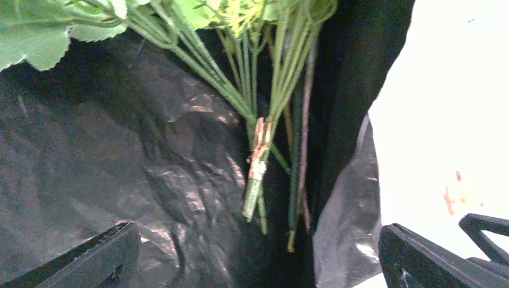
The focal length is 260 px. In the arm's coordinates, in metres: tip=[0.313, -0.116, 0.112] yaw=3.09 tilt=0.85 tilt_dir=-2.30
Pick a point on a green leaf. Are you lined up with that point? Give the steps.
Green leaf: pixel (36, 20)
Spot straight below the gripper: (172, 217)
Gap right in the picture ≈ -0.080 m
Gap up in the picture ≈ 0.093 m
Picture right, in the arm's axes = (cos(yaw), sin(yaw)) = (cos(3.09), sin(3.09)) = (-0.999, 0.052)
Picture up, in the arm's axes = (-sin(yaw), cos(yaw)) = (-0.052, -0.999)
Move = gap right * picture right + gap up * picture up = -0.080 * (-0.999, 0.052) + 0.093 * (-0.052, -0.999) = (0.075, -0.097) m
Target = tip + move = (0.313, -0.116) + (0.075, -0.097) = (0.388, -0.213) m
Length of the move = sqrt(0.075^2 + (-0.097)^2) = 0.123 m
Lined up (within 0.02 m)? 0.123 >= 0.02, so no
